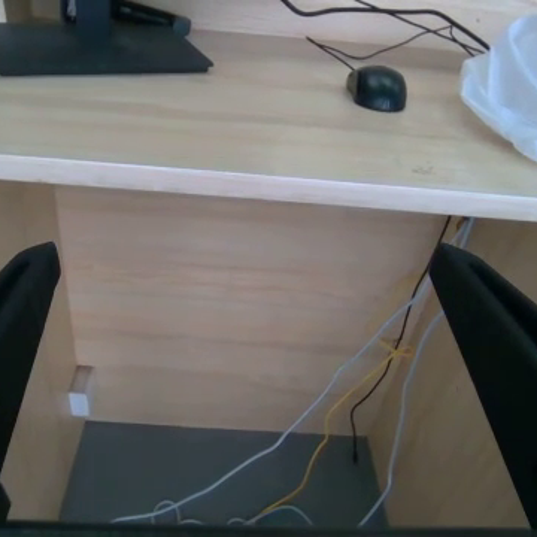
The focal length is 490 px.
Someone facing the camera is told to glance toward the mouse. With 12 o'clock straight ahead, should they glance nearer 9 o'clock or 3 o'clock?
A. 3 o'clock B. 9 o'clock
B
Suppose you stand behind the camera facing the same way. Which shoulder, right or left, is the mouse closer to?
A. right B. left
A
